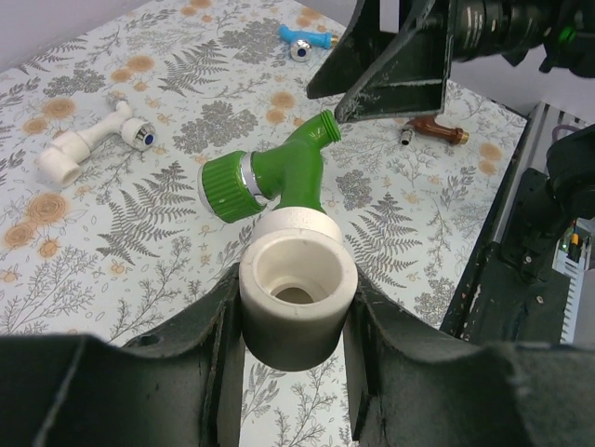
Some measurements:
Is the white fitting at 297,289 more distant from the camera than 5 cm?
Yes.
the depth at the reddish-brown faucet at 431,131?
58.4 cm.
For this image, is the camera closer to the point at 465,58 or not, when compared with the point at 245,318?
No.
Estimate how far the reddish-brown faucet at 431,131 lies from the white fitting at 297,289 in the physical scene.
53.4 cm.
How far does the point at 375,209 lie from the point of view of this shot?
50.7 cm.
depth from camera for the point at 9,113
49.5 cm.
